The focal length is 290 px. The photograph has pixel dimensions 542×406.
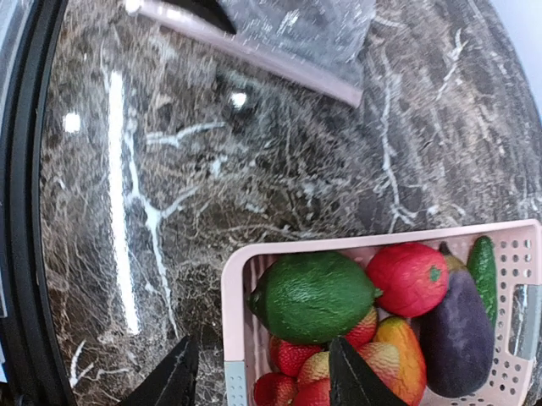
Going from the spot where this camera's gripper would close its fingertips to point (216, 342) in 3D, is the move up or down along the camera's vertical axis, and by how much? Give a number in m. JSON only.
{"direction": "down", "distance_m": 0.064}

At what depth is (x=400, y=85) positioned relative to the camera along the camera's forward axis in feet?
0.904

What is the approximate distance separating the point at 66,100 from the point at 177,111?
0.117 metres

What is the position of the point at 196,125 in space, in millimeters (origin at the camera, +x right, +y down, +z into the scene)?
(-57, -67, 239)

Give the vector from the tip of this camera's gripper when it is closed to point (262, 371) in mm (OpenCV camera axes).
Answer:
(-1, 93, 129)

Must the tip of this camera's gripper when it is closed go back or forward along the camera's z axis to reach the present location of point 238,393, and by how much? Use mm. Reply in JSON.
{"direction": "forward", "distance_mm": 45}

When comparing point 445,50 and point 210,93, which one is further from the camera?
point 445,50

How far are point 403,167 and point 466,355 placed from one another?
7.37 inches

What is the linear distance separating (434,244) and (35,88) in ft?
1.402

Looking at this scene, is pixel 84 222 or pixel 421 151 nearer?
pixel 84 222

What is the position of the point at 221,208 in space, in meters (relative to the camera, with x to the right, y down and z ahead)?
(-0.034, 0.004, 0.234)

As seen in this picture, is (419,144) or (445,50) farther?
(445,50)

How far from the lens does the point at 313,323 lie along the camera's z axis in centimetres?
17.1

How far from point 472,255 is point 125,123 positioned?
1.186 feet

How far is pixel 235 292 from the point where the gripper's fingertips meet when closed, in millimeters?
54

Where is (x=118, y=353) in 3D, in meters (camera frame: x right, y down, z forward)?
(-0.125, 0.129, 0.206)

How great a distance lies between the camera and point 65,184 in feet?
0.709

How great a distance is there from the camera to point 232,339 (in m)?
0.143

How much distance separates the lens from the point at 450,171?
0.272 meters

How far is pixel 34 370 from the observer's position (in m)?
0.188

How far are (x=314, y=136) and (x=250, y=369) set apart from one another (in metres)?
0.209

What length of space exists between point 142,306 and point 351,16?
0.369 metres

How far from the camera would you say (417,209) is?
0.260m

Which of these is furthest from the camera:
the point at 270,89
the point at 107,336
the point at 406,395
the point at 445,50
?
the point at 445,50

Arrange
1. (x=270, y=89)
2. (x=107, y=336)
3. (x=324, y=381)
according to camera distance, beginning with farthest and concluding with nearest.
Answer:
(x=270, y=89) > (x=107, y=336) > (x=324, y=381)

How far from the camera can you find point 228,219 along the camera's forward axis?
9.20 inches

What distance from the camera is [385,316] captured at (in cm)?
20.9
